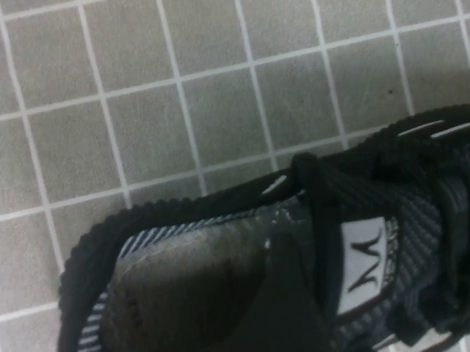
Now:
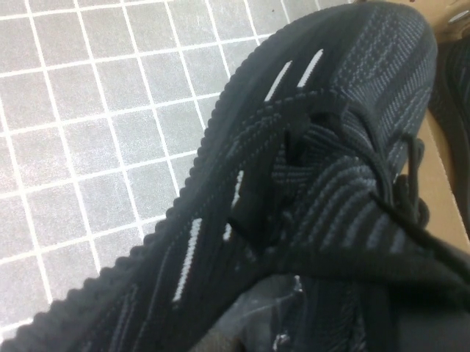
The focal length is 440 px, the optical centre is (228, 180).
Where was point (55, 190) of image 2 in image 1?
[72, 112]
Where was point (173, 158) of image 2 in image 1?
[260, 65]
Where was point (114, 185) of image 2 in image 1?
[164, 108]
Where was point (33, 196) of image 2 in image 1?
[39, 120]
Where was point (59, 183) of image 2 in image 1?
[79, 102]
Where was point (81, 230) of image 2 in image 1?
[112, 178]
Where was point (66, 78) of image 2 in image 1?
out of view
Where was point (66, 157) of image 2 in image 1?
[89, 59]
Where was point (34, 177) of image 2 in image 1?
[41, 90]
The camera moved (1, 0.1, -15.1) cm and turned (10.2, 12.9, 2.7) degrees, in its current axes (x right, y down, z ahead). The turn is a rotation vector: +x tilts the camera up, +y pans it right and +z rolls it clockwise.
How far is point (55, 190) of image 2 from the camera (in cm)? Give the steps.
Same point in image 1: (72, 112)
Lens distortion: small
Without the rotation = (72, 112) rotated by (-10.2, -12.9, -2.7) degrees = (-51, 199)
Parallax in x = -51 - 55 = -106 px
Pixels from centre = -51 - 228 = -279 px
Depth = (focal length · move right - pixels from centre · move ahead) / parallax = (440 · 1 - (-279) · (-15.1)) / (-106) = (440 - 4212.9) / (-106) = -3772.9 / (-106) = 35.6 cm
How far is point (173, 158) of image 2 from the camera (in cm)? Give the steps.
Same point in image 1: (260, 65)
Lens distortion: small
Without the rotation = (260, 65) rotated by (-10.2, -12.9, -2.7) degrees = (157, 146)
Parallax in x = 157 - 173 = -16 px
Pixels from centre = 157 - 228 = -71 px
Depth = (focal length · move right - pixels from centre · move ahead) / parallax = (440 · 1 - (-71) · (-15.1)) / (-16) = (440 - 1072.1) / (-16) = -632.1 / (-16) = 39.5 cm
